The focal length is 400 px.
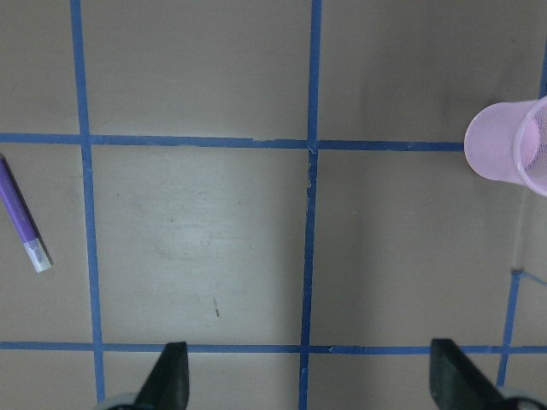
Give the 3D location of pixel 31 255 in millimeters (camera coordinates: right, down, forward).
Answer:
(-267, 54, 432)

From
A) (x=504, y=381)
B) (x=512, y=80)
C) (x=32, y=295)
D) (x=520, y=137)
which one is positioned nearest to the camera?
(x=520, y=137)

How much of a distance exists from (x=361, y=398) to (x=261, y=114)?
0.360 metres

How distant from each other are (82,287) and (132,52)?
26.4cm

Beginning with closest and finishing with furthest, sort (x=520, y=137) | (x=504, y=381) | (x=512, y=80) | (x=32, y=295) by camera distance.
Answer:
(x=520, y=137) < (x=512, y=80) < (x=32, y=295) < (x=504, y=381)

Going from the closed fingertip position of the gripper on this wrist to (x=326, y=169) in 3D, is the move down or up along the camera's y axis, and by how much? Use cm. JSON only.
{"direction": "up", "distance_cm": 9.8}

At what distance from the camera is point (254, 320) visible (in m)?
0.462

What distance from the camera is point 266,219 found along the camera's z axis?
439 millimetres

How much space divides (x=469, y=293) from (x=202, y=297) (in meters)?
0.309

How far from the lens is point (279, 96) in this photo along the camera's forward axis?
414 millimetres

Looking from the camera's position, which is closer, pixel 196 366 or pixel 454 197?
pixel 454 197

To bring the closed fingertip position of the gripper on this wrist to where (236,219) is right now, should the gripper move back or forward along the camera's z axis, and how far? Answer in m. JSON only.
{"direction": "forward", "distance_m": 0.278}

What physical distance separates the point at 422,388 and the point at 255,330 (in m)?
0.218

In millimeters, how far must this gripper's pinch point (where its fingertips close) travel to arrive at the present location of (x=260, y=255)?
288

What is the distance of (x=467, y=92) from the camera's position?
417mm

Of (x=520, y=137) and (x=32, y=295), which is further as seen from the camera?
(x=32, y=295)

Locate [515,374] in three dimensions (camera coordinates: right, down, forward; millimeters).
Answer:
(293, 206, 482)

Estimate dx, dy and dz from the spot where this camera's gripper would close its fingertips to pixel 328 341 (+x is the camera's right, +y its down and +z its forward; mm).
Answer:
(50, 102, 309)

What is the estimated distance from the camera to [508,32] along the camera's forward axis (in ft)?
1.332

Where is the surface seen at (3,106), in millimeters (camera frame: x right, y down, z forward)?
(-283, -105, 411)

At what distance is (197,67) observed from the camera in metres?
0.407

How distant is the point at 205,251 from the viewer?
44.5 centimetres

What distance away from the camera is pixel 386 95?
1.365ft

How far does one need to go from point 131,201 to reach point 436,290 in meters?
0.360

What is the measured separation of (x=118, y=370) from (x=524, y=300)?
19.15 inches

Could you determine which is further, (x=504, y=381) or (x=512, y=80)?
(x=504, y=381)

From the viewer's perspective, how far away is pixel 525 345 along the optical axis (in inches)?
18.69
